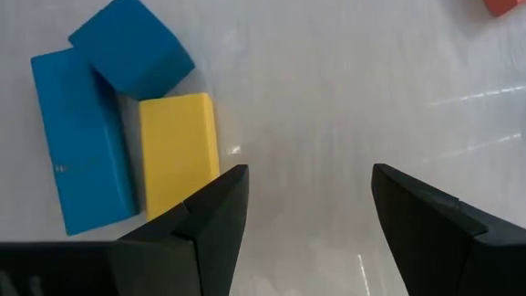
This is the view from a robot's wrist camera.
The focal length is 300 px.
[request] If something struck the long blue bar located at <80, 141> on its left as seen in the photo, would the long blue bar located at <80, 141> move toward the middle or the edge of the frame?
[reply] The middle
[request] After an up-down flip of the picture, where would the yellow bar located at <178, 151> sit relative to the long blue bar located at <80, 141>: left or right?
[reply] Right
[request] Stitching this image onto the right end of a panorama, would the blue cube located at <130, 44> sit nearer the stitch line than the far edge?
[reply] Yes
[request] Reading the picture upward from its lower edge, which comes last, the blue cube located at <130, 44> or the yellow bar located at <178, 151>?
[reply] The blue cube
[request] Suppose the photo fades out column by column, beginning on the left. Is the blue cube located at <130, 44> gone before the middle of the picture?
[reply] Yes
